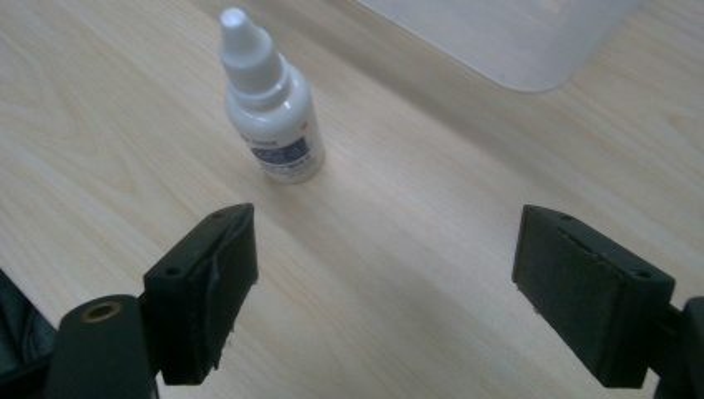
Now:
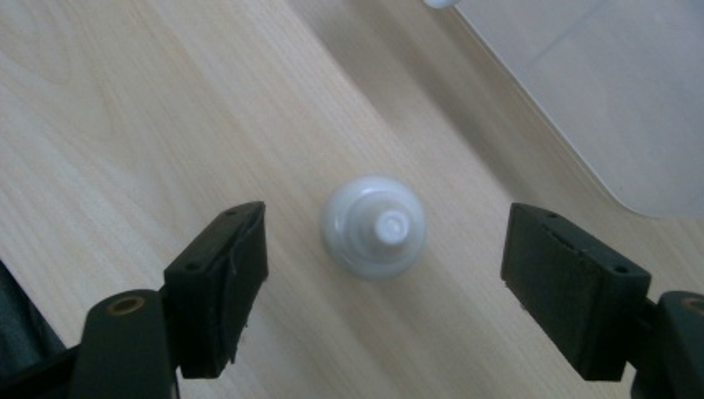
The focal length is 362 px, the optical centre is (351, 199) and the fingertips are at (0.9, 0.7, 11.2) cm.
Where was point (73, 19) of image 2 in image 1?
[45, 61]
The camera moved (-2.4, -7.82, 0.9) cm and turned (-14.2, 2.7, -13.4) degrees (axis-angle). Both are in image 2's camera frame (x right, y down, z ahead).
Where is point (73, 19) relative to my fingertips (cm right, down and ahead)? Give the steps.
In image 1: (45, 61)
Lens distortion: small
With the camera's turn undone = (45, 61) rotated by (14.2, -2.7, 13.4) degrees = (18, -155)
Shift in y = -155 − 19 = -174 px
Pixels from centre = -155 − 199 = -354 px
Depth = (focal length × move down − pixels from centre × move ahead) ÷ shift = (362 × (-7.82) − (-354) × 0.9) ÷ (-174) = (-2830.84 − (-318.6)) ÷ (-174) = -2512.24 ÷ (-174) = 14.4 cm
Right of the camera = (x − centre x) × depth ÷ focal length = (73 − 351) × 14.4 ÷ 362 = -11.1 cm
Down from the camera = (y − centre y) × depth ÷ focal length = (19 − 199) × 14.4 ÷ 362 = -7.2 cm
From the fingertips = (right, down, depth) − fingertips = (-11.1, -7.2, 14.4) − (0.9, 0.7, 11.2) = (-12.0, -7.9, 3.2) cm
If I closed now, would that point be between the fingertips? no
